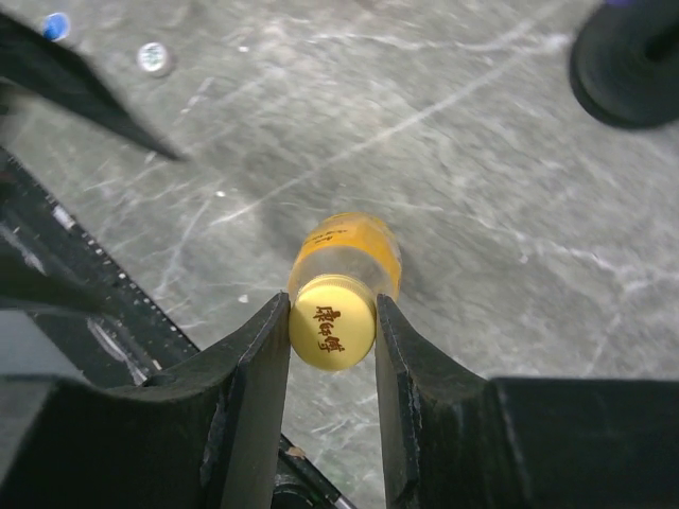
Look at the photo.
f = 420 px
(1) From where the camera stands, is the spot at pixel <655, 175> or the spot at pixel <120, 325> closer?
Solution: The spot at pixel <655, 175>
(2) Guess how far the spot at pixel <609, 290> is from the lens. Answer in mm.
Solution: 350mm
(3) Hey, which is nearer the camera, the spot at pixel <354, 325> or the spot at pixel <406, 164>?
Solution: The spot at pixel <354, 325>
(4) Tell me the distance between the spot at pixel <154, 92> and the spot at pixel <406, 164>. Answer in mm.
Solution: 269mm
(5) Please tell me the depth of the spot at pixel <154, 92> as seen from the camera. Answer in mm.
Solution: 424mm
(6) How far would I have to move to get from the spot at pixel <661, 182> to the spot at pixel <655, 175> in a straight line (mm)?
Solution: 8mm
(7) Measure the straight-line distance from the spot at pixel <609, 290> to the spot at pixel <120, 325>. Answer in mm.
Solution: 474mm
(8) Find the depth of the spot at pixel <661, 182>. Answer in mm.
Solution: 339mm
